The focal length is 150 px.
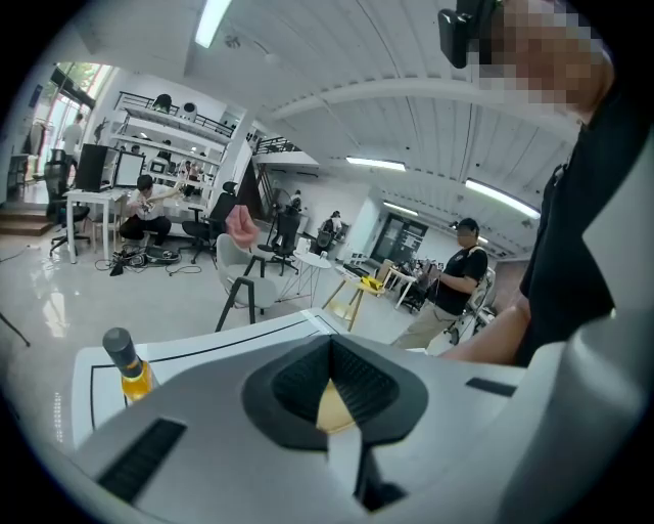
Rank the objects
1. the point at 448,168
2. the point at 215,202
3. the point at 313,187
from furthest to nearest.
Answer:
the point at 313,187, the point at 215,202, the point at 448,168

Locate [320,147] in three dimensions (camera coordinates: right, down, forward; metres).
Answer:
(-0.198, -2.863, 3.449)

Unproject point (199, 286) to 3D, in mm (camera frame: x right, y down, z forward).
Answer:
(-1481, 305, 1472)

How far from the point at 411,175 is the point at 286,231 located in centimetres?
292.3

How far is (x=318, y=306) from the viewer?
7.076 feet

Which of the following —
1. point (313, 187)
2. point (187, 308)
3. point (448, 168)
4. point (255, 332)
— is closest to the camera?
point (255, 332)

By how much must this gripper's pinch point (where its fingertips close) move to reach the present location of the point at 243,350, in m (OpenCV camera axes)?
(-0.228, 0.184, 0.230)

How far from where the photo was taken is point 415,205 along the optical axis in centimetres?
430.1

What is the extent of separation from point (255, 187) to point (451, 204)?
6813mm

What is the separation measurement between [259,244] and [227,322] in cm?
263.0

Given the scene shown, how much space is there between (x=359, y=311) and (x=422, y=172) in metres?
2.99

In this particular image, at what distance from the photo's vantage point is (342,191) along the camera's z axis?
4.82 m

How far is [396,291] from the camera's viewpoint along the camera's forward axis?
4326 millimetres

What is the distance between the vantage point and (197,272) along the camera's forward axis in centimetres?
163.5

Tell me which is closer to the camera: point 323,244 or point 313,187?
point 323,244

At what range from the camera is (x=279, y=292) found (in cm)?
210.3

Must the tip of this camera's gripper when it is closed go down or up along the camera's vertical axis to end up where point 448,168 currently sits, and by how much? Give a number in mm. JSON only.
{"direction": "up", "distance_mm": 1662}

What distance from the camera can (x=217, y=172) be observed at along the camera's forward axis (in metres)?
2.28

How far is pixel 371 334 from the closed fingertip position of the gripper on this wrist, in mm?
2245

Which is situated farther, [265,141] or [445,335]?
[265,141]

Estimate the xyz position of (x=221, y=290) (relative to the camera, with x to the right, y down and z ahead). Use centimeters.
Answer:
(-127.5, 36.4, 161.5)

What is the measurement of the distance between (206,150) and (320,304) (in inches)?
320.20

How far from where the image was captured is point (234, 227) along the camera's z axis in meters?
2.39

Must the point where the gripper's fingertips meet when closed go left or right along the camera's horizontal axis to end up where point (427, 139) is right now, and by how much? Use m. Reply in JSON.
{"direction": "right", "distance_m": 1.475}

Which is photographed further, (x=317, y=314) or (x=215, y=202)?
(x=215, y=202)

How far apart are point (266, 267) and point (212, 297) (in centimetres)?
123.5

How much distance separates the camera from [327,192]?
505.6 centimetres
